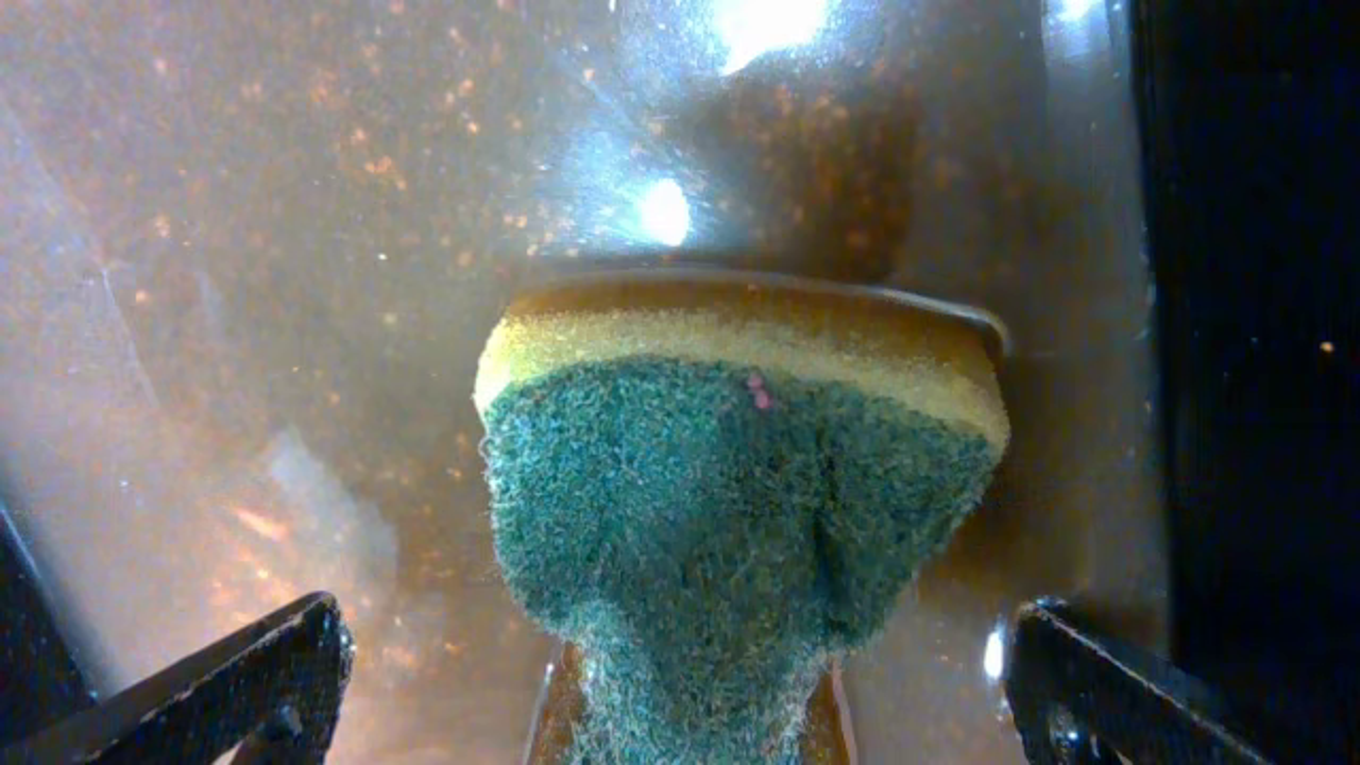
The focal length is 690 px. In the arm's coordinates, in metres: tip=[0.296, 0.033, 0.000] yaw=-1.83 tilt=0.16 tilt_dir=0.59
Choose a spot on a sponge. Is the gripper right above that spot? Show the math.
Sponge: at (742, 489)
Going straight down, the gripper lands at: (672, 632)
Error right in the picture ≈ 0.008 m
Error up in the picture ≈ 0.028 m
Picture right, in the arm's axes = (cos(yaw), sin(yaw)) = (cos(-1.83), sin(-1.83)) = (-0.256, -0.967)
Picture up, in the arm's axes = (-sin(yaw), cos(yaw)) = (0.967, -0.256)
Move = error right * picture right + error up * picture up = 0.008 * (-0.256, -0.967) + 0.028 * (0.967, -0.256) = (0.025, -0.015) m
Goal = tip + move = (0.296, 0.033) + (0.025, -0.015) = (0.321, 0.018) m
Distance to move = sqrt(0.025^2 + (-0.015)^2) = 0.029 m
Lined up (within 0.02 m)? 0.029 >= 0.02, so no
